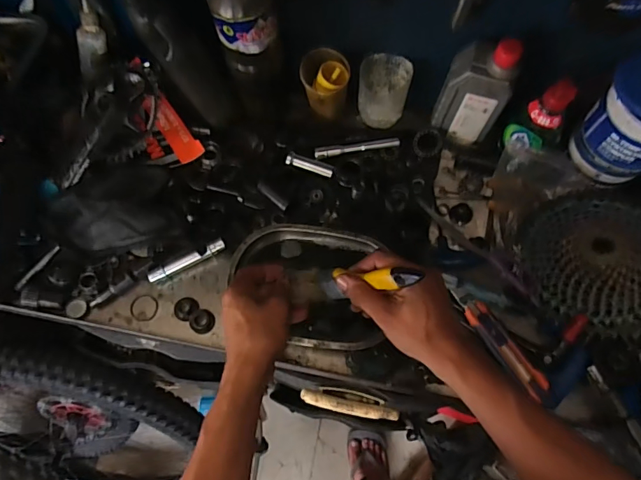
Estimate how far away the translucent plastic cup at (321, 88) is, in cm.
65.3
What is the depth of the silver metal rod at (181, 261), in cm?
60.8
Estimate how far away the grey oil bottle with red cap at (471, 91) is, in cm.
61.6
